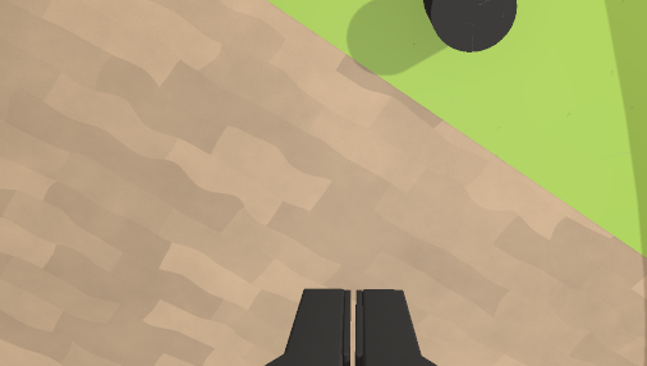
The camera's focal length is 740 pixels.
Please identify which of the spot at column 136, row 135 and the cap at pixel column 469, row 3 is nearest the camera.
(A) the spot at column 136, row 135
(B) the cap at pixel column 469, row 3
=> B
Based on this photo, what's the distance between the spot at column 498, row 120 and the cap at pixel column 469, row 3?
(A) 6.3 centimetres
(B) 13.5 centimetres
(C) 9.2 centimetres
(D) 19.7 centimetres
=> C
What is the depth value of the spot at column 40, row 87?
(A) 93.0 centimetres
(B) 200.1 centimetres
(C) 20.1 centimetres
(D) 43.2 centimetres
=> D
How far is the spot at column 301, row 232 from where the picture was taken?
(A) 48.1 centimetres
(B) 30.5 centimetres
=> A
